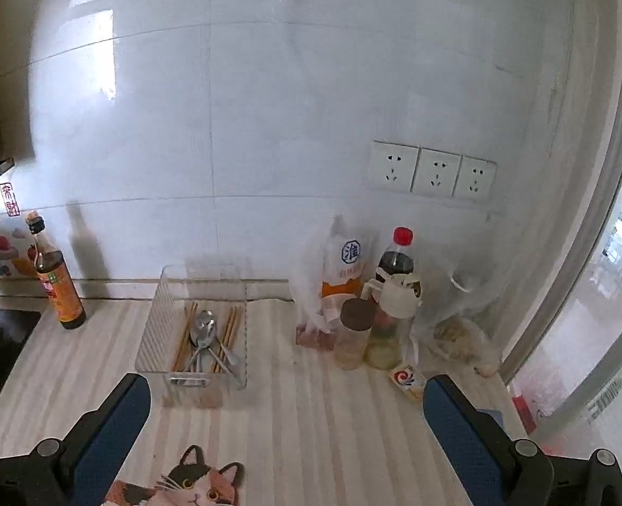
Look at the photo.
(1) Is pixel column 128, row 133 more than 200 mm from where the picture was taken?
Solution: Yes
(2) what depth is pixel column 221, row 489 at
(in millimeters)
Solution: The camera is 346 mm from pixel column 221, row 489.
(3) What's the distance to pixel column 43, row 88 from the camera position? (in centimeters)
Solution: That's 37.4 cm.
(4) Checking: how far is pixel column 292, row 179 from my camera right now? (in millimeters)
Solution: 551 mm from the camera.
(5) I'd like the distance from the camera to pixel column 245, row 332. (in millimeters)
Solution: That's 592 mm.
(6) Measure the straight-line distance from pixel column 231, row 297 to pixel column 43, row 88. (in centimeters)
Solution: roughly 56.3 cm
